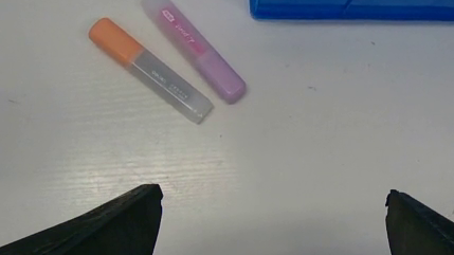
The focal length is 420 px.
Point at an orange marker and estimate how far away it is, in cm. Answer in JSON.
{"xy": [150, 71], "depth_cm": 34.8}
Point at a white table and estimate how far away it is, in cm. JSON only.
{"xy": [297, 211], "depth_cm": 36.7}
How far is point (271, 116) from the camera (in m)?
0.375
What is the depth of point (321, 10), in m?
0.371
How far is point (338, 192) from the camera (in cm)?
37.6
